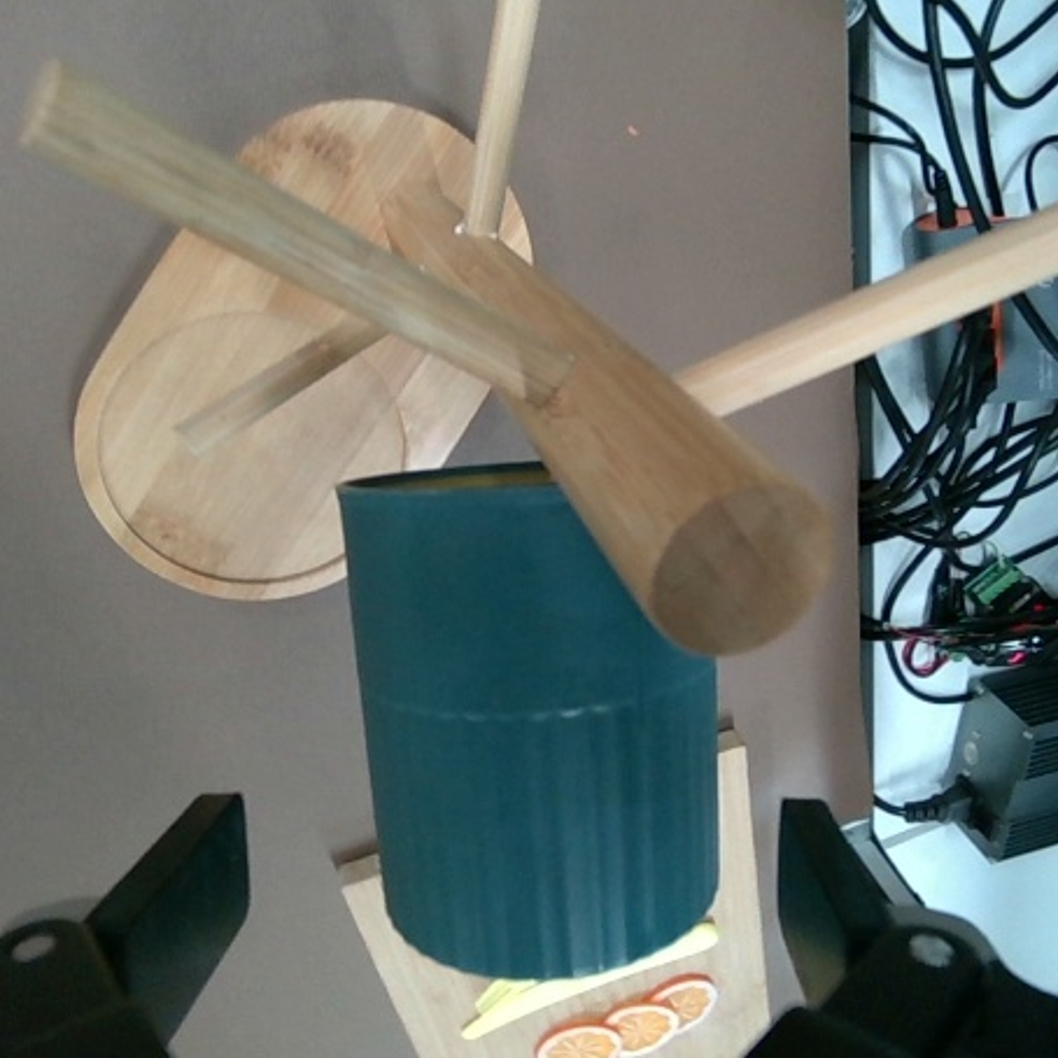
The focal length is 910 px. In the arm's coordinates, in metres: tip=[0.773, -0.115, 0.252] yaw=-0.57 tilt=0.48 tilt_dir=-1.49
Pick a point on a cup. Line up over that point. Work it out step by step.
Cup: pixel (527, 730)
Where the gripper would land: (510, 843)
Offset right in the picture ≈ 0.005 m
Offset up in the picture ≈ 0.021 m
Picture right, in the arm's axes = (cos(yaw), sin(yaw)) = (cos(-0.57), sin(-0.57)) = (0.842, -0.540)
Picture up, in the arm's axes = (-sin(yaw), cos(yaw)) = (0.540, 0.842)
Move = offset right × picture right + offset up × picture up = 0.005 × (0.842, -0.540) + 0.021 × (0.540, 0.842) = (0.016, 0.015) m
New position = tip + move = (0.773, -0.115) + (0.016, 0.015) = (0.789, -0.100) m
Distance to move = √(0.016² + 0.015²) = 0.022 m
Lined up already (within 0.02 m)? 0.022 ≥ 0.02, so no
